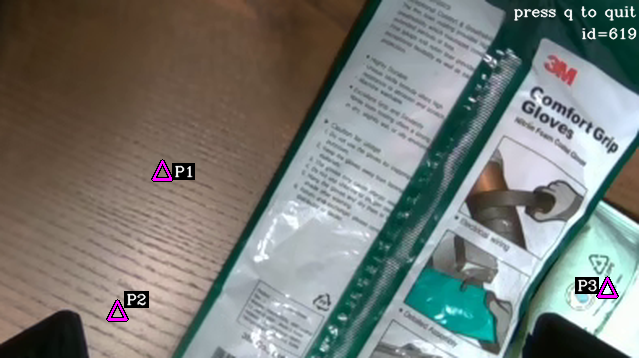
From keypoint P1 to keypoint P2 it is 7 centimeters.
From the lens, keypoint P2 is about 25 centimeters away.
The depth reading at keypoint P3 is 24 centimeters.
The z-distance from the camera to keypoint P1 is 24 centimeters.
